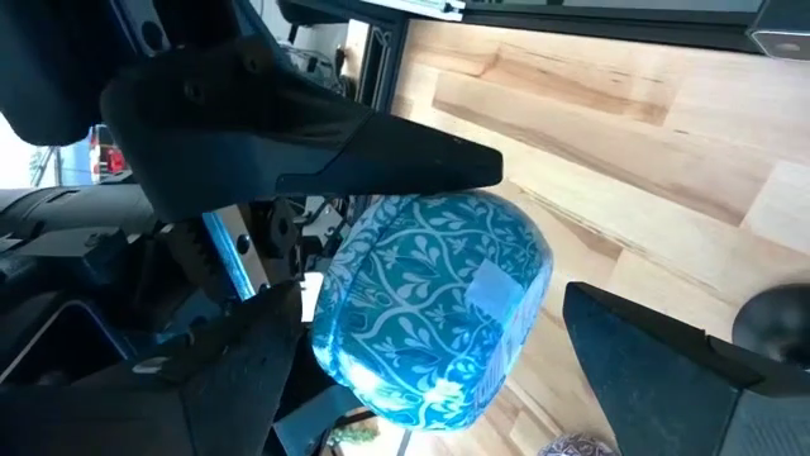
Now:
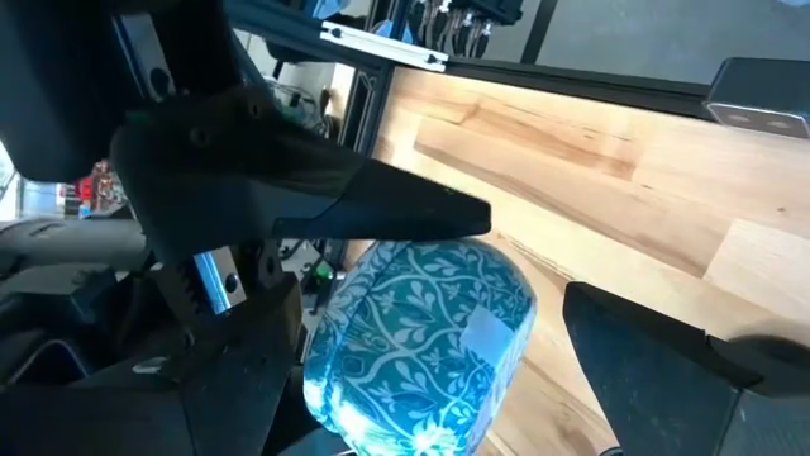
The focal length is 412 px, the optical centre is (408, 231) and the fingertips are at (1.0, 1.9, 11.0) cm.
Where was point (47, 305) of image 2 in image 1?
[62, 268]
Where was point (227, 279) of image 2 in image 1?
[238, 240]
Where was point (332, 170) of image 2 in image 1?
[335, 123]
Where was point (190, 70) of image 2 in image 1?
[184, 22]
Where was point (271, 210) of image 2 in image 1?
[272, 167]
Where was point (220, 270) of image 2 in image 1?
[231, 232]
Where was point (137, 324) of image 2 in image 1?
[152, 284]
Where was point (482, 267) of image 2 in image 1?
[491, 221]
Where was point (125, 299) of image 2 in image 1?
[139, 261]
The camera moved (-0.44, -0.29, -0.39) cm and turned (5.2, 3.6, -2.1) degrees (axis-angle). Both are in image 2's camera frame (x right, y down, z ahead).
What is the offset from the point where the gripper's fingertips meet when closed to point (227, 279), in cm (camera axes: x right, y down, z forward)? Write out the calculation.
Match in image 1: (238, 240)
Lens distortion: small
Without the rotation = (238, 240) rotated by (-5.2, -3.6, 2.1) degrees = (205, 271)
Parallax in x = 205 - 227 = -22 px
Pixels from centre = 205 - 408 = -203 px
Depth = (focal length * move right - pixels from centre * move ahead) / parallax = (412 * (-0.44) - (-203) * (-0.39)) / (-22) = (-181.28 - 79.17) / (-22) = -260.45 / (-22) = 11.8 cm
Right of the camera = (x - centre x) * depth / focal length = (227 - 408) * 11.8 / 412 = -5.2 cm
Down from the camera = (y - centre y) * depth / focal length = (279 - 231) * 11.8 / 412 = 1.4 cm
Offset = (right, down, depth) - fingertips = (-5.2, 1.4, 11.8) - (1.0, 1.9, 11.0) = (-6.2, -0.5, 0.8) cm
Between the fingers? no
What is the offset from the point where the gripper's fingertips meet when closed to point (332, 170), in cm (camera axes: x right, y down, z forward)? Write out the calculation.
Match in image 1: (335, 123)
Lens distortion: small
Without the rotation = (335, 123) rotated by (-5.2, -3.6, 2.1) degrees = (313, 158)
Parallax in x = 313 - 332 = -19 px
Pixels from centre = 313 - 408 = -95 px
Depth = (focal length * move right - pixels from centre * move ahead) / parallax = (412 * (-0.44) - (-95) * (-0.39)) / (-19) = (-181.28 - 37.05) / (-19) = -218.33 / (-19) = 11.5 cm
Right of the camera = (x - centre x) * depth / focal length = (332 - 408) * 11.5 / 412 = -2.1 cm
Down from the camera = (y - centre y) * depth / focal length = (170 - 231) * 11.5 / 412 = -1.7 cm
Offset = (right, down, depth) - fingertips = (-2.1, -1.7, 11.5) - (1.0, 1.9, 11.0) = (-3.1, -3.6, 0.5) cm
Between the fingers? no
